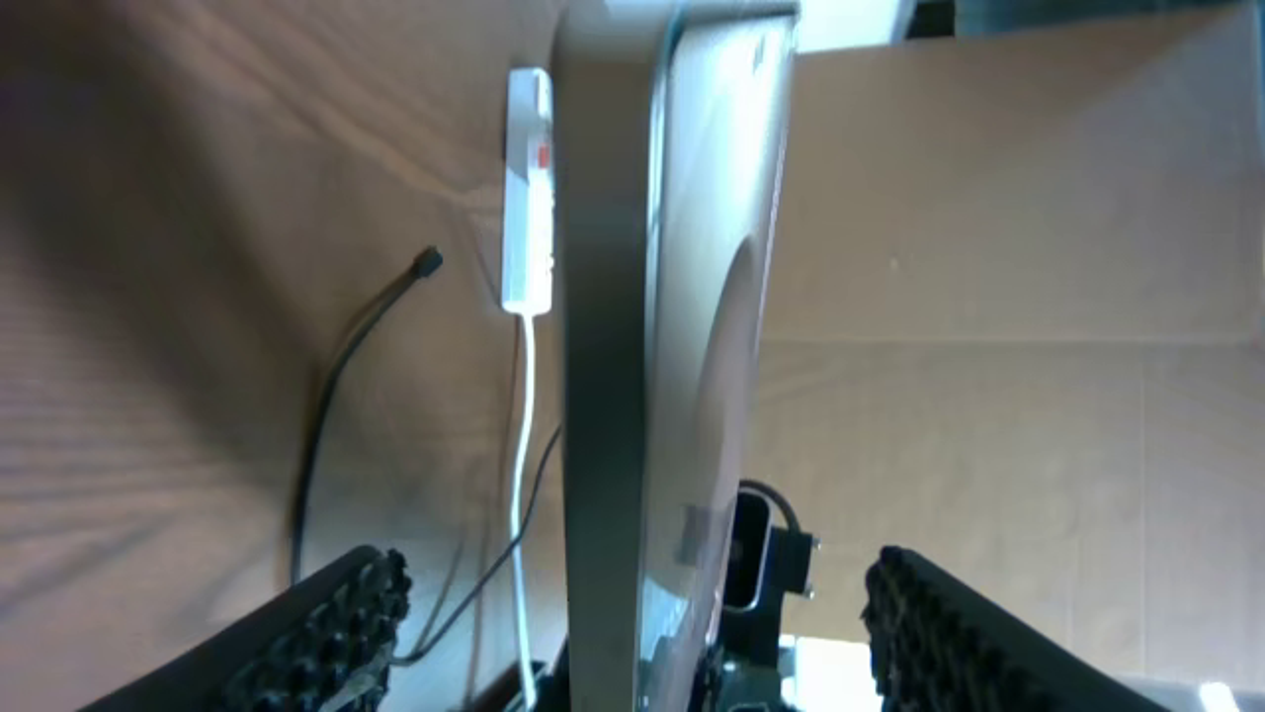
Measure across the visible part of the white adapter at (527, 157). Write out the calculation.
Actual size ≈ 20.5 cm
Opposite edges: (527, 68), (527, 315)
Apparent size = 315 - 68 = 247 px
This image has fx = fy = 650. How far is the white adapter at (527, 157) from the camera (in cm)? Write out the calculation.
Depth = focal length * actual size / apparent size = 650 * 20.5 / 247 = 53.9 cm
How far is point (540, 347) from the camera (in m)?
0.607
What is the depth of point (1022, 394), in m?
0.801
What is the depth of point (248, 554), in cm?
29.4
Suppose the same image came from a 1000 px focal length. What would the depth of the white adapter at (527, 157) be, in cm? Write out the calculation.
Depth = focal length * actual size / apparent size = 1000 * 20.5 / 247 = 83.0 cm
